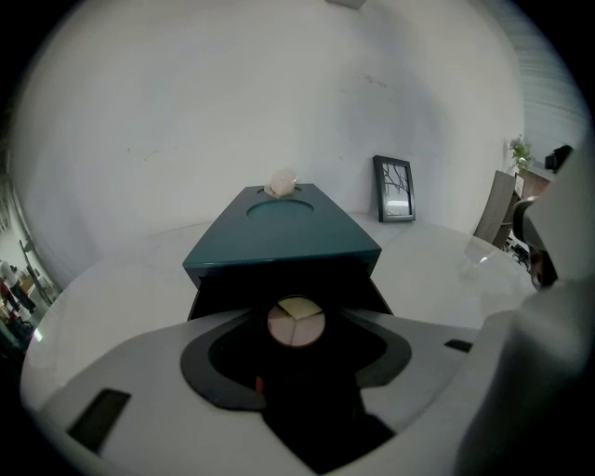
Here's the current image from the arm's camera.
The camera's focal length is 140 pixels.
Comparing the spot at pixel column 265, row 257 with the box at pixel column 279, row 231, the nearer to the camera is the spot at pixel column 265, row 257.
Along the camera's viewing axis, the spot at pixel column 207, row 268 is 8.6 centimetres out.
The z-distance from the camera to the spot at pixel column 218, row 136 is 21.7 centimetres.
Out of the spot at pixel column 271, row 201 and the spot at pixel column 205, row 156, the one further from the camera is the spot at pixel column 205, row 156.
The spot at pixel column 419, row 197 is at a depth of 31.0 centimetres.
